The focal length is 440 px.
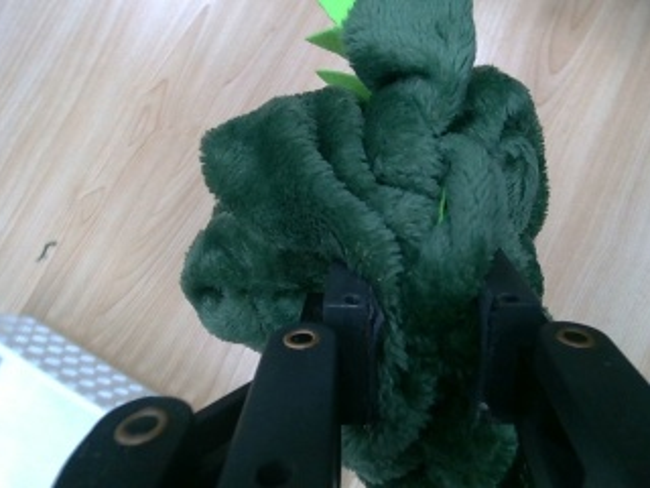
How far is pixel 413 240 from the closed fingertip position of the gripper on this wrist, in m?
0.033

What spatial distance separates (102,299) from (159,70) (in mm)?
186

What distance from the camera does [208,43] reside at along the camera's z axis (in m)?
0.364

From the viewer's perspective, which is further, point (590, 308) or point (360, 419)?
point (590, 308)

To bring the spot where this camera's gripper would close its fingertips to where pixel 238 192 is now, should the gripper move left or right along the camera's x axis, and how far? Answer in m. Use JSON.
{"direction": "left", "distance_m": 0.038}

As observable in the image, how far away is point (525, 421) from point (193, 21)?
15.46 inches

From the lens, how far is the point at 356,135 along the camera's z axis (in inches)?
3.37

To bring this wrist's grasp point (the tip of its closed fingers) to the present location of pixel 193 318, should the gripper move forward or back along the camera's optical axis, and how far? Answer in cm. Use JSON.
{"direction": "forward", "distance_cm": 21.3}

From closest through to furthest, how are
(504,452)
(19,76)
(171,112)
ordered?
(504,452), (171,112), (19,76)

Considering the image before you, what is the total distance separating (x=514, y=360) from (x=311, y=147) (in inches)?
2.13

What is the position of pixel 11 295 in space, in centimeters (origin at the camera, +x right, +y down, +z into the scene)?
(-23.9, 4.0, 35.9)

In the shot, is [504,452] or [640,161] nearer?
[504,452]

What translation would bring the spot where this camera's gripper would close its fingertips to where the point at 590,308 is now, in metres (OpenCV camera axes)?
(0.154, 0.035, 0.162)

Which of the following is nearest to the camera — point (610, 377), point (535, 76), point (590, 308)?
point (610, 377)

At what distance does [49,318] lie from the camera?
0.349 m

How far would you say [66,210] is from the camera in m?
0.362

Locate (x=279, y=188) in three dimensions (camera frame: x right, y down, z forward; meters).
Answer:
(-0.009, -0.011, 0.088)

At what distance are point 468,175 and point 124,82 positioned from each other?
1.202ft

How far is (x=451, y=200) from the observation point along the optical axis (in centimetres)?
8.1

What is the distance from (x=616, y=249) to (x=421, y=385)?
26.6 centimetres

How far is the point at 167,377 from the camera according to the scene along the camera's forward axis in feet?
1.059

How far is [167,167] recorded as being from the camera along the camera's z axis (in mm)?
351

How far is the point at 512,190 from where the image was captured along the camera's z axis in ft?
0.322

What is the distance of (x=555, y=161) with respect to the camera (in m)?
0.294

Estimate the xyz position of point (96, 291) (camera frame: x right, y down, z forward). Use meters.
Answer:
(-0.169, 0.036, 0.345)

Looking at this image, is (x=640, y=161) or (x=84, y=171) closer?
(x=640, y=161)

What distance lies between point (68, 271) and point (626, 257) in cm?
40.2
